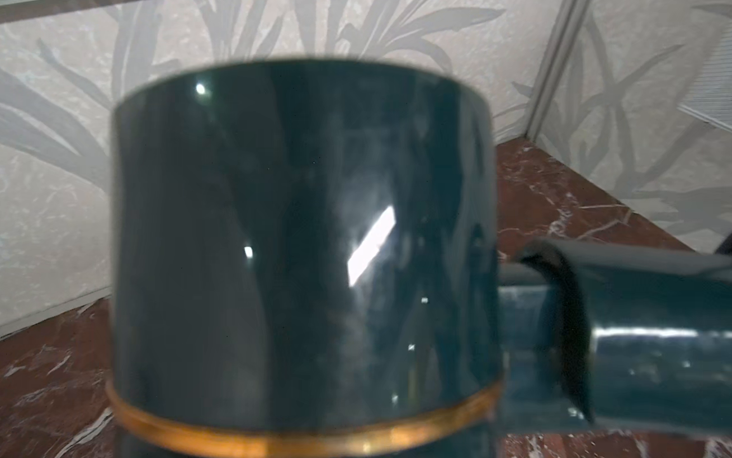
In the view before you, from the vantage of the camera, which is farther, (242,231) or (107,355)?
(107,355)

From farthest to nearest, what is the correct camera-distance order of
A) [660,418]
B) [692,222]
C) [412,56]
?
[692,222] > [412,56] > [660,418]

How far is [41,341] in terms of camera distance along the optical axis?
476 mm

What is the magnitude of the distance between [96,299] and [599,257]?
64.8 cm

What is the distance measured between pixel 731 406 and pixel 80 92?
54.7 cm

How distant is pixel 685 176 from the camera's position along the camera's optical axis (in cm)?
69.3

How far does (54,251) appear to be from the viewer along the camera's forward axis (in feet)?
1.60

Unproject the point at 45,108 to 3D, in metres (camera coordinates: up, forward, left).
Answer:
(0.130, 0.393, 0.369)

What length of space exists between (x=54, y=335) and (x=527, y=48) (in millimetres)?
924

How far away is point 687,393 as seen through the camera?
67 mm

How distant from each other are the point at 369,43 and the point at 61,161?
0.45m

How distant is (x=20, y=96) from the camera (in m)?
0.37

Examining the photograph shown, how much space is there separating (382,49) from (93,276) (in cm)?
56.1

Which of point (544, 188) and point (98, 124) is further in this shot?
point (544, 188)

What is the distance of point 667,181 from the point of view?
0.72 metres

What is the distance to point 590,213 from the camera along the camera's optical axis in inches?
27.92

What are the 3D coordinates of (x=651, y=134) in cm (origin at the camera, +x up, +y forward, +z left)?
(15.4, 71.4, -49.1)

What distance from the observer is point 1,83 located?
0.36 metres

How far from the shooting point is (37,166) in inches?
16.55

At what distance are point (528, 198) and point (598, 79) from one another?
251 mm

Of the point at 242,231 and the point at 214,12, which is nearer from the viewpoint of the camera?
the point at 242,231

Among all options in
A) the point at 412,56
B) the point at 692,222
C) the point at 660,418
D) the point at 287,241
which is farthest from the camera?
the point at 692,222

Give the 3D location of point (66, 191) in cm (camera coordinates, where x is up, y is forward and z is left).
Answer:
(4.6, 45.4, 39.5)
